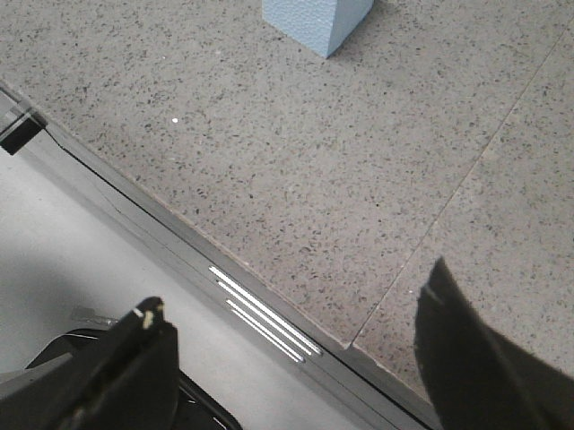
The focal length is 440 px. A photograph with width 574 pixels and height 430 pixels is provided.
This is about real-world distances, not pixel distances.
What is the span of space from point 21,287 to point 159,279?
0.347m

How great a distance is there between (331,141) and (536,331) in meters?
0.169

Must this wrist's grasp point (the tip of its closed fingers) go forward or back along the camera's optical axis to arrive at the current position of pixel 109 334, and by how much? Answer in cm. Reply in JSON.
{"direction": "back", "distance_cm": 2.4}

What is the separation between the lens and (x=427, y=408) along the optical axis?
254mm

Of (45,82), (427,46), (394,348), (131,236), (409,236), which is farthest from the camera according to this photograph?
(131,236)

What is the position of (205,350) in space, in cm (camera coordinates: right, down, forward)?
(-19.3, 36.1, 109.5)

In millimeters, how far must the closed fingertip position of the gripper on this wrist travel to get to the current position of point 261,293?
181

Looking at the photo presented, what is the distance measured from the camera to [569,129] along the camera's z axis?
0.310 meters

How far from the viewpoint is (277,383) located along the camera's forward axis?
41.96 inches

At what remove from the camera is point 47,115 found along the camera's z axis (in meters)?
0.297

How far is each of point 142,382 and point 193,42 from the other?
0.280 meters

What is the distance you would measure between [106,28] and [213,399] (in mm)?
917

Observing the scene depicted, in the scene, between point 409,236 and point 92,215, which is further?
point 92,215

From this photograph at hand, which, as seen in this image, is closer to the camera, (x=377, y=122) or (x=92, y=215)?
(x=377, y=122)

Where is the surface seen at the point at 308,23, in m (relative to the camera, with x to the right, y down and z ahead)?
(0.017, -0.124, 0.305)

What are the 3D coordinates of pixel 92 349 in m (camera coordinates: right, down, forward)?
(-0.037, 0.028, 0.086)

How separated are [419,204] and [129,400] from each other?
23.1 cm

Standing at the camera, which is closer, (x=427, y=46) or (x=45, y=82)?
(x=45, y=82)

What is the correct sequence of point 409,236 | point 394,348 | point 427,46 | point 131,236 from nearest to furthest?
point 394,348 < point 409,236 < point 427,46 < point 131,236

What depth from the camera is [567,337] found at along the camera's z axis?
258 millimetres

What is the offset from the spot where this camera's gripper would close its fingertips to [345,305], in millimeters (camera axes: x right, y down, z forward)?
(33, 27, 142)

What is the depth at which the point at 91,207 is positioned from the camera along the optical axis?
1.247m

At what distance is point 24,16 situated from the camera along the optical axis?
1.069 ft

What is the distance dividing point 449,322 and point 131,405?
0.222ft

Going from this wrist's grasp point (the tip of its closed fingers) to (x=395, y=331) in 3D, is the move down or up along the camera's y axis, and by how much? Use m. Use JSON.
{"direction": "down", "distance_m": 0.041}

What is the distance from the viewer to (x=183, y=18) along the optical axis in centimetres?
33.2

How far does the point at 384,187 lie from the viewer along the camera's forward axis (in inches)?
11.33
